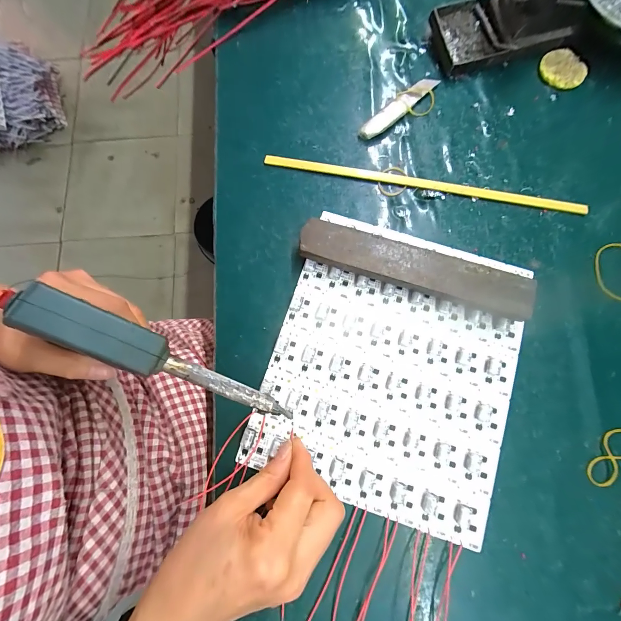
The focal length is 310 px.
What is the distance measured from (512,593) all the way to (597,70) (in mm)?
509

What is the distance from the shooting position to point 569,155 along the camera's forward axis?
31.8cm

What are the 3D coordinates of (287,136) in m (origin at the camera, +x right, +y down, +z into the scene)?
(-0.024, -0.181, 0.325)

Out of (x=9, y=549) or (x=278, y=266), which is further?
(x=278, y=266)

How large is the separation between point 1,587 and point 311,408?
0.194m

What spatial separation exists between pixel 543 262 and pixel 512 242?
0.033 m

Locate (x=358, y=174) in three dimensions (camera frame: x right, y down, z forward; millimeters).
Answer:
(48, -138, 316)

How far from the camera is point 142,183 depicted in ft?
3.893

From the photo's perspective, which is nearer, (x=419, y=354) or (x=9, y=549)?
(x=9, y=549)

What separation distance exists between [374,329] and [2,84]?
1.623 m

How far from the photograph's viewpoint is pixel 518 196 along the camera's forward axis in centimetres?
30.6

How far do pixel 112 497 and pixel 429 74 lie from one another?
510mm

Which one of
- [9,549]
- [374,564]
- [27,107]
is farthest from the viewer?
[27,107]

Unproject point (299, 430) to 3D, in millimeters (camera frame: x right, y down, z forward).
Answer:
(-10, 102, 264)

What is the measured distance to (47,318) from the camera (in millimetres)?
172

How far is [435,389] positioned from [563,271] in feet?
0.552

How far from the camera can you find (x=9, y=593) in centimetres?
14.7

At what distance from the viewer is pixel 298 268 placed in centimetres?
29.4

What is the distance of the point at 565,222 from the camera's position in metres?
0.300

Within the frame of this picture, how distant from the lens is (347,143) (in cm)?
32.4

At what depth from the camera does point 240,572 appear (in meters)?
0.172

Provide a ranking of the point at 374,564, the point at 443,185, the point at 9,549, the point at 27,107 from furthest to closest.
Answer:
the point at 27,107, the point at 443,185, the point at 374,564, the point at 9,549
